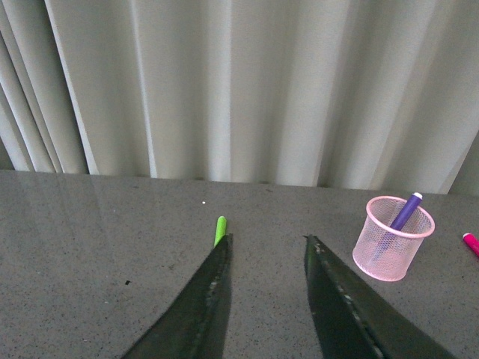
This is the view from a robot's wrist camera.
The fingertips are 0.267 m off the tabletop.
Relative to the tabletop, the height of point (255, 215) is 0.000 m.
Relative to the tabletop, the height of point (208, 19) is 0.317 m.
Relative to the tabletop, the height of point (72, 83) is 0.209 m.
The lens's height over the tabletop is 0.337 m.
